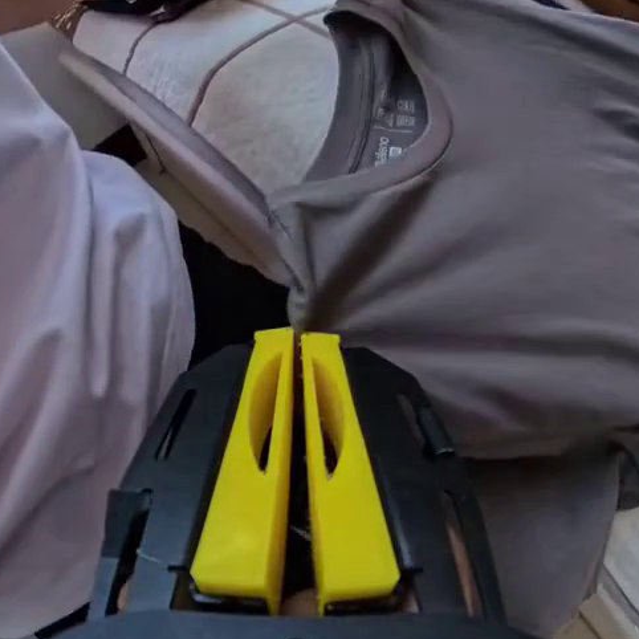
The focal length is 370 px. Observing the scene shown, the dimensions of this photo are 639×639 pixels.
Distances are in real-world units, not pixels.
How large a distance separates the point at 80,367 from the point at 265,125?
0.313 meters

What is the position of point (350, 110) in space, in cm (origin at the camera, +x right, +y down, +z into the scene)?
(3.0, -20.2, 33.3)

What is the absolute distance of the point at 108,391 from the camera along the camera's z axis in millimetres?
192

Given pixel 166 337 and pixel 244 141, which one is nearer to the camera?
pixel 166 337

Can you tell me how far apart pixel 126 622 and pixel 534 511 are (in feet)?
0.889

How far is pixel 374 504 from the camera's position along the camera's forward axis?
0.221 feet

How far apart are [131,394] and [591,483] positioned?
1.095 feet

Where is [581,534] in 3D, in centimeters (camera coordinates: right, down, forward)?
(19.8, 15.0, 20.4)

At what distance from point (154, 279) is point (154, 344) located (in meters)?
0.045

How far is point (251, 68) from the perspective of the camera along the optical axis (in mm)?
385

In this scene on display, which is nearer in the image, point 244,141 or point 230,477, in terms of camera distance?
point 230,477

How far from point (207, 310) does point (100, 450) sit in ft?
0.435

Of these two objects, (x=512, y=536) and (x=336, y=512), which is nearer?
(x=336, y=512)

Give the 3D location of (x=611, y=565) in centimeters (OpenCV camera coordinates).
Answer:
(30.5, 23.3, 25.2)

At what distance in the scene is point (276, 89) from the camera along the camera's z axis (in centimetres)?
36.9

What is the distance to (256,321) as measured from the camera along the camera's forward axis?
29.7 cm

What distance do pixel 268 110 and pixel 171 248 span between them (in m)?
0.208

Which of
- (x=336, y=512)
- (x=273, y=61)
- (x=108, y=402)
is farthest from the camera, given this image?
(x=273, y=61)

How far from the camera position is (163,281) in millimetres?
242

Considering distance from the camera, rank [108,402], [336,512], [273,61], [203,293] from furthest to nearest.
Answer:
[273,61] → [203,293] → [108,402] → [336,512]

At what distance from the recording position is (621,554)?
24.4cm

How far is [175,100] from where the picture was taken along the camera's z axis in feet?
1.419

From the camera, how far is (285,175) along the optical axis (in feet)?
1.229
